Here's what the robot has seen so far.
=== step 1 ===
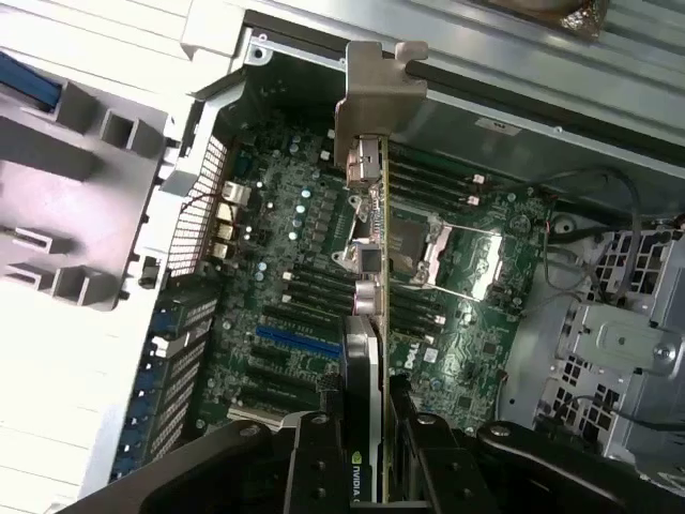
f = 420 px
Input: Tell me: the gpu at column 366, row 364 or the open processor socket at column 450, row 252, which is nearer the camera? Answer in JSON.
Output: {"value": "gpu"}
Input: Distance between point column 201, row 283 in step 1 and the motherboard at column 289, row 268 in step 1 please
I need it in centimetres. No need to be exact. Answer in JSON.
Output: {"value_cm": 8}
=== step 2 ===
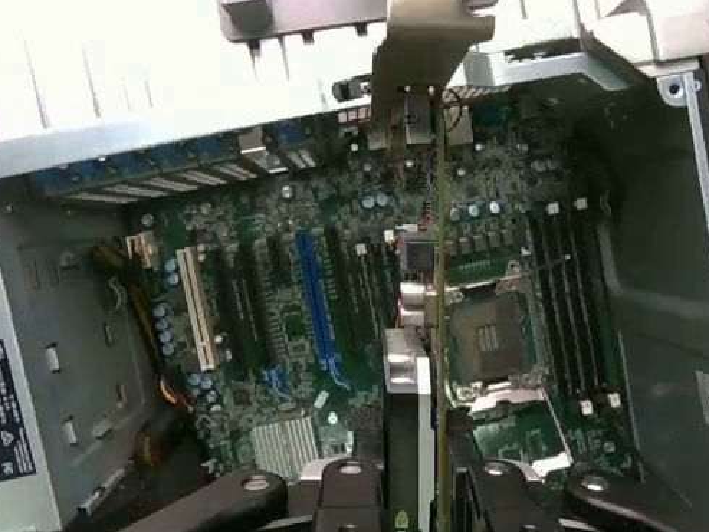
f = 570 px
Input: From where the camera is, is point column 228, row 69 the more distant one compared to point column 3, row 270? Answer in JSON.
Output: {"value": true}
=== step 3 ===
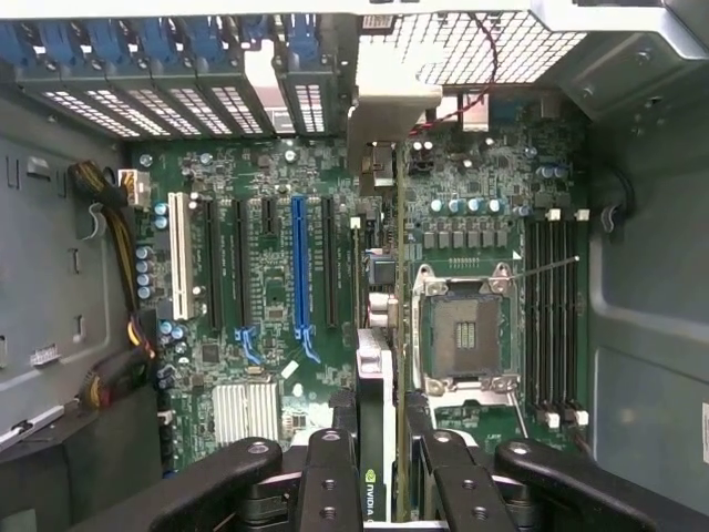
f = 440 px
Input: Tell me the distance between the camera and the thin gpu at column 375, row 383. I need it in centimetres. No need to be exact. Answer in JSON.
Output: {"value_cm": 13}
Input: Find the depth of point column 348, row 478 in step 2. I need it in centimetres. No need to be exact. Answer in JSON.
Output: {"value_cm": 11}
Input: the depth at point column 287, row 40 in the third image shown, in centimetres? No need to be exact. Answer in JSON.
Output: {"value_cm": 19}
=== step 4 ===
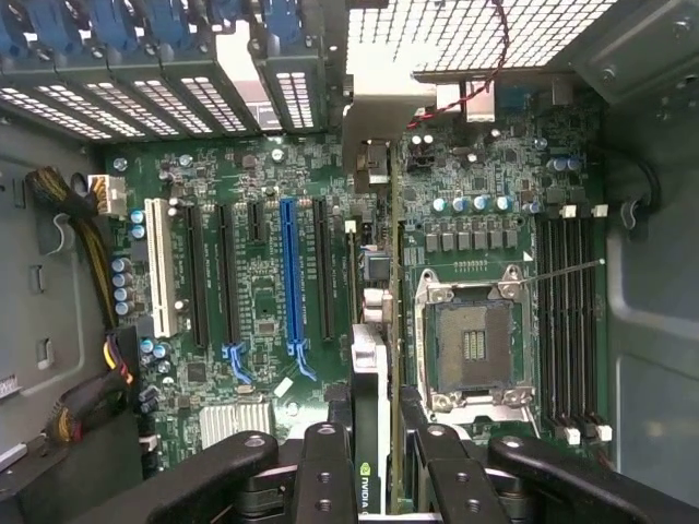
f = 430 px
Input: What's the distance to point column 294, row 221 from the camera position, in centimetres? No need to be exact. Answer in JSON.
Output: {"value_cm": 27}
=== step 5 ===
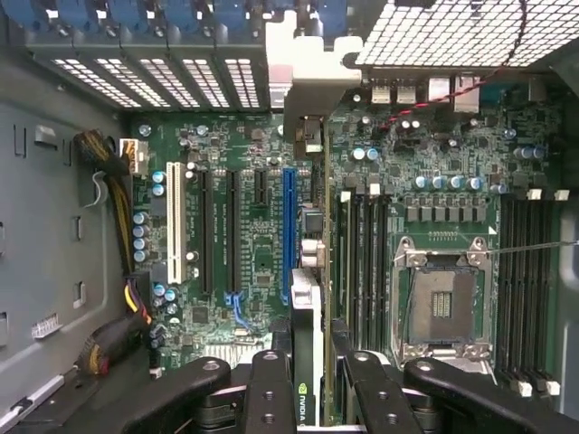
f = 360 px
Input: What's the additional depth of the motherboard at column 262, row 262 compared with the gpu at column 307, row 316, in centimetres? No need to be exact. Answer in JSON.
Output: {"value_cm": 13}
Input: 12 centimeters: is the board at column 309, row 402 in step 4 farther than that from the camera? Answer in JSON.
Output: {"value": true}
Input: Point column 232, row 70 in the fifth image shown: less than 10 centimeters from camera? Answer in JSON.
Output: {"value": false}
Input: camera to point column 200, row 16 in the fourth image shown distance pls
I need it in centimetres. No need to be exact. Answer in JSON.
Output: {"value_cm": 16}
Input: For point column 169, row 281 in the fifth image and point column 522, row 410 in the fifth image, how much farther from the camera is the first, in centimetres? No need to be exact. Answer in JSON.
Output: {"value_cm": 17}
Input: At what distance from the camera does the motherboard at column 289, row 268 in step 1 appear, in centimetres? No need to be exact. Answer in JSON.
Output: {"value_cm": 40}
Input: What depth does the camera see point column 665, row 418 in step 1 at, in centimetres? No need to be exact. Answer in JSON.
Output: {"value_cm": 34}
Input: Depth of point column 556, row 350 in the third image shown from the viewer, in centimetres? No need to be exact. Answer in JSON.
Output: {"value_cm": 31}
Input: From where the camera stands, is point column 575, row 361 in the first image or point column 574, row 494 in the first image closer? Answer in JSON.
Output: {"value": "point column 574, row 494 in the first image"}
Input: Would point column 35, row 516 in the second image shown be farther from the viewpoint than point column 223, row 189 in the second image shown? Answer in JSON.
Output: {"value": false}
